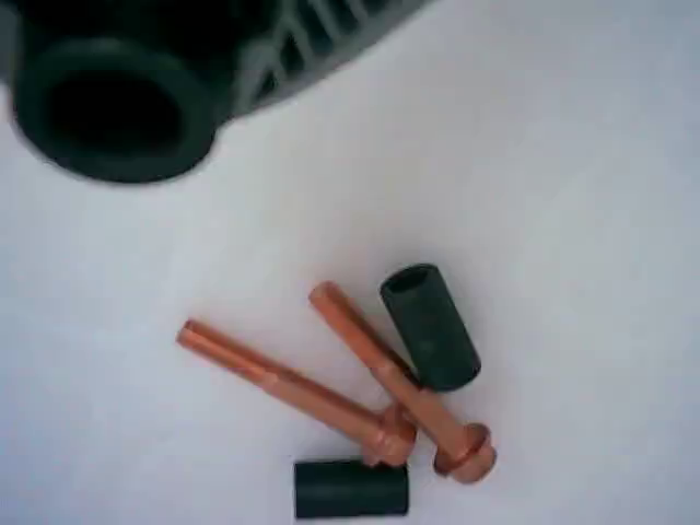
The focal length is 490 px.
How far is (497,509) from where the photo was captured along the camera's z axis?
25.8 cm

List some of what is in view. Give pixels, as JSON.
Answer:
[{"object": "black sleeve", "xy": [114, 109]}]
